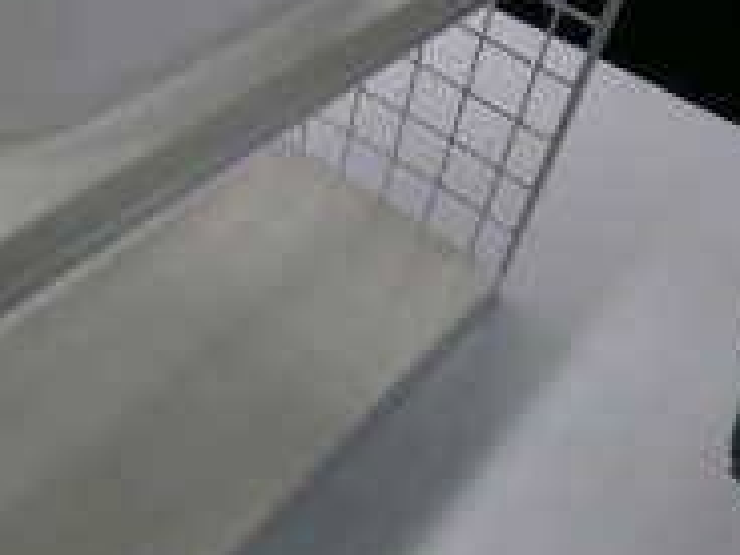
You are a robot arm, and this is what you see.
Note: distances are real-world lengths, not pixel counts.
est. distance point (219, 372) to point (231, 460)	4.1 cm
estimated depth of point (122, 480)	30.0 cm
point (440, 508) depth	33.5 cm
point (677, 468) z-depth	37.0 cm
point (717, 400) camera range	40.1 cm
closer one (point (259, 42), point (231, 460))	point (259, 42)
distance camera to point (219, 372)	34.1 cm
